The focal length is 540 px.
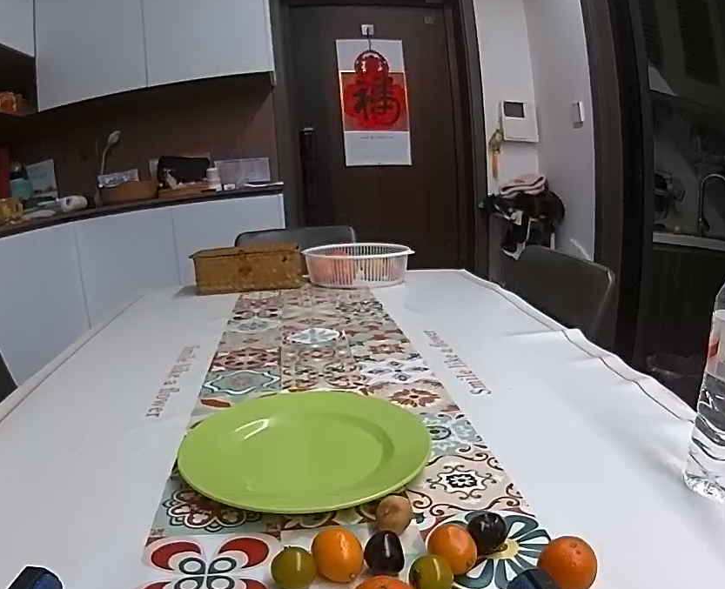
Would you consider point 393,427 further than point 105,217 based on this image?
No

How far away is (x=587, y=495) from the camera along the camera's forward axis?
0.390 m

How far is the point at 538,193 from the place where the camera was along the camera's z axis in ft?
7.738

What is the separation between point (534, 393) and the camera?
0.603m

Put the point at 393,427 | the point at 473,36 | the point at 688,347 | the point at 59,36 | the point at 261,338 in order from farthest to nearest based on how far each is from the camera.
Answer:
the point at 473,36
the point at 688,347
the point at 59,36
the point at 261,338
the point at 393,427

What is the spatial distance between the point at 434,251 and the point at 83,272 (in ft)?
5.561

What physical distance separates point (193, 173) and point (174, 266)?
44.9cm

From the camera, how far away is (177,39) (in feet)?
6.372

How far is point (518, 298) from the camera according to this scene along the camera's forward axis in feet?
3.578

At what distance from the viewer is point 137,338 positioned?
0.882 m

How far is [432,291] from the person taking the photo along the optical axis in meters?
1.176

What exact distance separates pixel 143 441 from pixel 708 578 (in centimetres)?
52.1

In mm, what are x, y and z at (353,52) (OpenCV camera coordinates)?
(-5, -1239, 2530)

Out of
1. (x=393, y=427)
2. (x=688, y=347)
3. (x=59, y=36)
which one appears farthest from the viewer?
(x=688, y=347)

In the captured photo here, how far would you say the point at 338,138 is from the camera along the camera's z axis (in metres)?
2.602

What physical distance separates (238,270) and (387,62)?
180.5cm

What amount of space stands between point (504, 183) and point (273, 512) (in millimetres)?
2456

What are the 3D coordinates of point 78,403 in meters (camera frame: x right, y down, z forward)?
(-0.357, 0.126, 0.598)

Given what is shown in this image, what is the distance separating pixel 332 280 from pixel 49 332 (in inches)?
44.25

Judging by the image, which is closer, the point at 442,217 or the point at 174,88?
the point at 174,88

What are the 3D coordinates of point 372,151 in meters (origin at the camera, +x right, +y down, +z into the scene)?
(0.066, -0.721, 2.633)

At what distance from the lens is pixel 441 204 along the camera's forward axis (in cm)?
272.5

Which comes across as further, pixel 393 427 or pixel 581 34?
pixel 581 34
